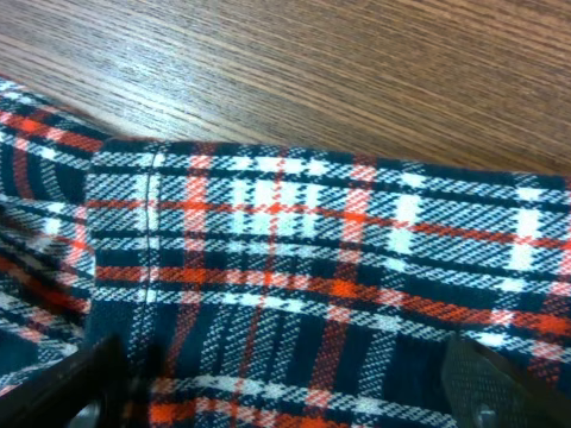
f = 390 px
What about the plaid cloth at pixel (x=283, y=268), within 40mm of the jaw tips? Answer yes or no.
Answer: yes
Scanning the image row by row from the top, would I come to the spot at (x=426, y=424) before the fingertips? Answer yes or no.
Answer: no
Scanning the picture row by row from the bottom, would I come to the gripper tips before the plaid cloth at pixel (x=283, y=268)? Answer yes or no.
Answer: yes
